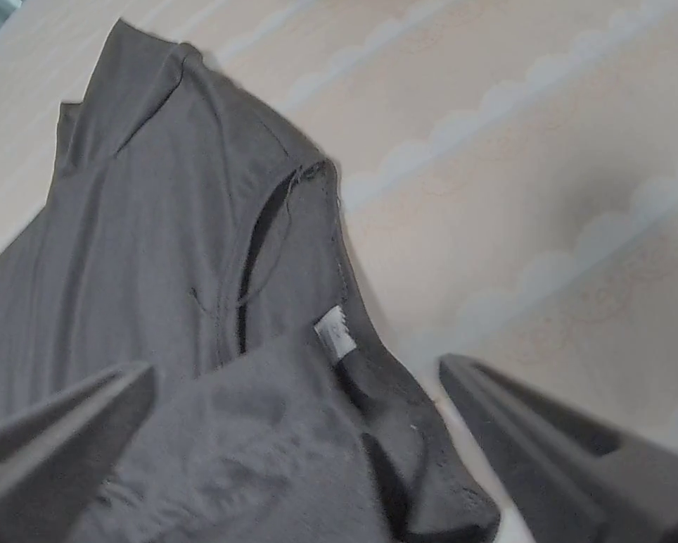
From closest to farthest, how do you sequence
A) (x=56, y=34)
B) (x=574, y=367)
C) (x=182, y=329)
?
(x=574, y=367) < (x=182, y=329) < (x=56, y=34)

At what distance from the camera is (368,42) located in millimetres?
187

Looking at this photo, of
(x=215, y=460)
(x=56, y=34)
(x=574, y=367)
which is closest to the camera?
(x=574, y=367)

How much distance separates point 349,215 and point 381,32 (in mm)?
114

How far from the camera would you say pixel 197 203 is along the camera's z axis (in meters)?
0.20

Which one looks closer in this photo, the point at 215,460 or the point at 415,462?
the point at 415,462

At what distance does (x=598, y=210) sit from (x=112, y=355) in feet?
0.87

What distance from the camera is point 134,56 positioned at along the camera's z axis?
0.789ft

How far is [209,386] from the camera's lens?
173 mm

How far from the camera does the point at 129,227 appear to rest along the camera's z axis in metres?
0.22

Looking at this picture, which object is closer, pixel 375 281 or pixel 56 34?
pixel 375 281

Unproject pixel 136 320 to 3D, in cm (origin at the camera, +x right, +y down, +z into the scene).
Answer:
(-11.8, 3.3, 20.1)

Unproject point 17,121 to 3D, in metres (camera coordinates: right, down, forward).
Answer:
(-0.455, -0.189, 0.363)

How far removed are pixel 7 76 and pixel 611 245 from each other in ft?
2.93

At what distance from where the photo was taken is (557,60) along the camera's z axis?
0.489 ft

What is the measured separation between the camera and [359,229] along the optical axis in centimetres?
17.1

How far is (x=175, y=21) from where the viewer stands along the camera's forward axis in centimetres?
26.5

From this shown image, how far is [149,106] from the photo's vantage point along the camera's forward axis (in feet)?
0.74

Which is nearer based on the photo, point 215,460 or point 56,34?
point 215,460

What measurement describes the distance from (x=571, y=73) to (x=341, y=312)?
157 mm

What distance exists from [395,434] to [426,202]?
0.321 ft

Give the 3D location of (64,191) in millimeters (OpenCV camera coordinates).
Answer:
(-228, -56, 247)

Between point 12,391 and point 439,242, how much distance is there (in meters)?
0.34
